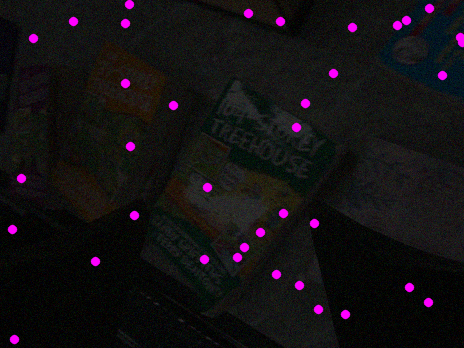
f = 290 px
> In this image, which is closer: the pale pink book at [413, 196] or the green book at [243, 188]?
the pale pink book
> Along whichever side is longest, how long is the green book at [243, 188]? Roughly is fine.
approx. 8 inches
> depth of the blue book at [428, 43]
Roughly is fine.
approx. 8 inches
